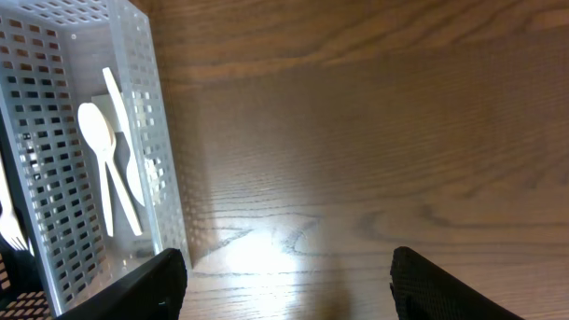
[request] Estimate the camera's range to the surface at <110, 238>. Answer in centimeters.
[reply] 38.1
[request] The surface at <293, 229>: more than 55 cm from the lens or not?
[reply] no
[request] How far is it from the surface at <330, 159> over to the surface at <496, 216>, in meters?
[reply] 0.214
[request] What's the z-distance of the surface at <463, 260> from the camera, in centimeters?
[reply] 37.6
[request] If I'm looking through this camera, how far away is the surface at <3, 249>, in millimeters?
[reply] 371
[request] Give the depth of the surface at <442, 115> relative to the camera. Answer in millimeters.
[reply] 346
